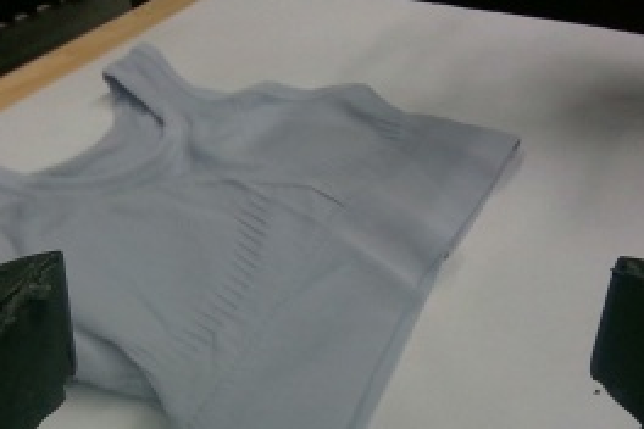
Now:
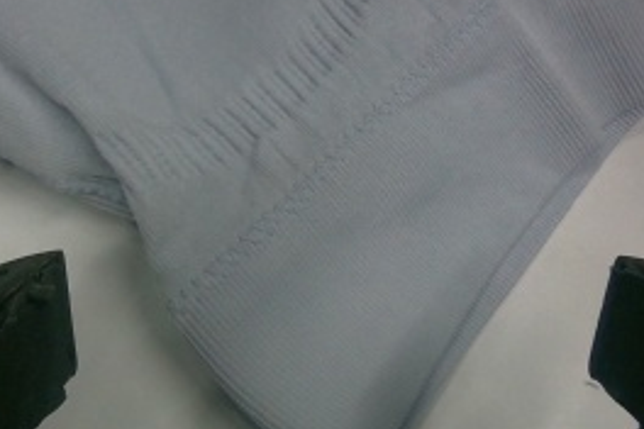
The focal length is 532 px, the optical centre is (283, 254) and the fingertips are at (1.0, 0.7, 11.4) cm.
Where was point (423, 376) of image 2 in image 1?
out of view
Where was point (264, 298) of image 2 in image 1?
[234, 417]
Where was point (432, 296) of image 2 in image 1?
[336, 396]
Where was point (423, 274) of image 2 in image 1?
[327, 385]
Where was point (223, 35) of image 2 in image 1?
[185, 283]
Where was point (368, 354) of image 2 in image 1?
out of view
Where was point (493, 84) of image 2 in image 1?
[342, 273]
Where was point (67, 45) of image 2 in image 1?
[103, 308]
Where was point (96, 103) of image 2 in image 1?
[124, 335]
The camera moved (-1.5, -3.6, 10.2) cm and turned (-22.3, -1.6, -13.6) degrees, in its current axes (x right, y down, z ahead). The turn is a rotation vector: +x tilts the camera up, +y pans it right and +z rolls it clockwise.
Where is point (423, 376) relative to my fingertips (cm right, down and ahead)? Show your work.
Same point in image 1: out of view, so can't triangulate
Estimated depth ≈ 13.1 cm
Right of the camera = (x - centre x) * depth / focal length = (423 - 283) * 13.1 / 532 = 3.4 cm
Down from the camera = (y - centre y) * depth / focal length = (376 - 254) * 13.1 / 532 = 3.0 cm
From the fingertips = (right, down, depth) - fingertips = (3.4, 3.0, 13.1) - (1.0, 0.7, 11.4) = (2.4, 2.3, 1.7) cm
Between the fingers? no
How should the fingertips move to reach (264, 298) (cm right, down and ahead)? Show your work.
Same point in image 1: (234, 417)
Lens distortion: small
With the camera's turn undone = (234, 417) rotated by (22.3, 1.6, 13.6) degrees = (239, 193)
Parallax in y = 193 - 298 = -105 px
Pixels from centre = 193 - 254 = -61 px
Depth = (focal length * move down - pixels from centre * move ahead) / parallax = (532 * (-3.6) - (-61) * 10.2) / (-105) = (-1915.2 - (-622.2)) / (-105) = -1293 / (-105) = 12.3 cm
Right of the camera = (x - centre x) * depth / focal length = (264 - 283) * 12.3 / 532 = -0.4 cm
Down from the camera = (y - centre y) * depth / focal length = (298 - 254) * 12.3 / 532 = 1.0 cm
From the fingertips = (right, down, depth) - fingertips = (-0.4, 1.0, 12.3) - (1.0, 0.7, 11.4) = (-1.4, 0.3, 0.9) cm
Between the fingers? maybe
